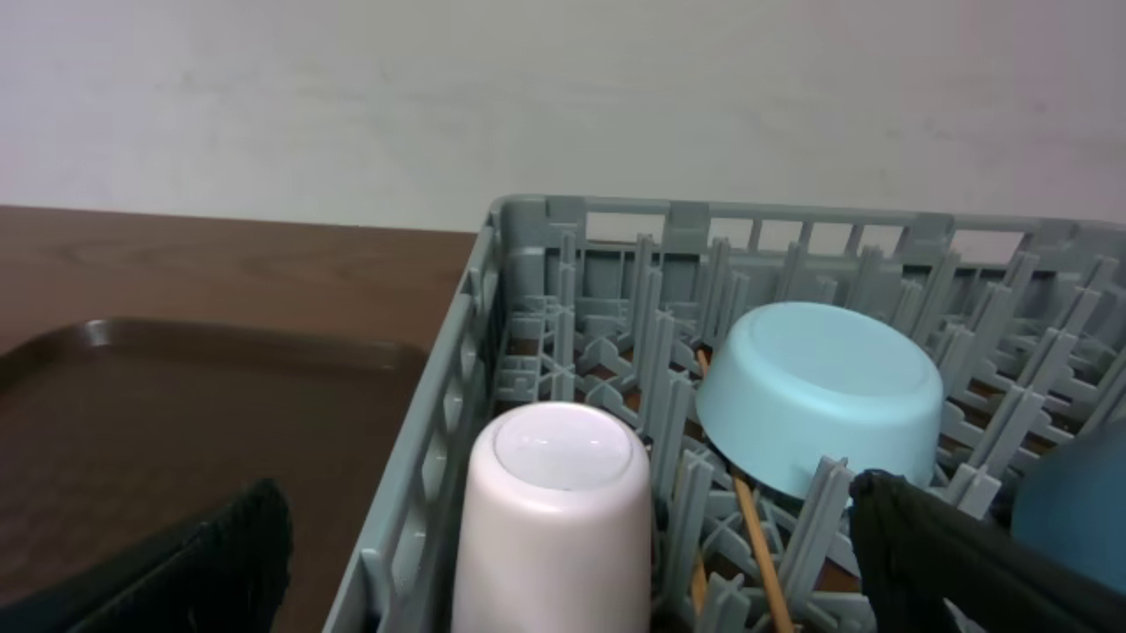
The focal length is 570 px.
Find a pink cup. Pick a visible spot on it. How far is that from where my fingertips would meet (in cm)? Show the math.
Where the fingertips would meet: pixel (556, 523), depth ≈ 9.5 cm
Pink cup: pixel (555, 512), depth ≈ 15.6 cm
Ahead = object depth - fingertip depth = 15.6 - 9.5 = 6.1 cm
Right of the fingertips ≈ -0.1 cm
Down from the fingertips ≈ 1.9 cm
Total distance = sqrt(ahead^2 + right^2 + down^2) = sqrt(6.1^2 + (-0.1)^2 + 1.9^2) = 6.4 cm
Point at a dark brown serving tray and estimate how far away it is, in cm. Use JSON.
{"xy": [196, 405], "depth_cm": 36.1}
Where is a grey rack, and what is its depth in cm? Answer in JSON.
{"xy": [442, 459], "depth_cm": 24.3}
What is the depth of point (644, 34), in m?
0.508
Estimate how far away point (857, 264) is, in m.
0.441
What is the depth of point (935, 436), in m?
0.256
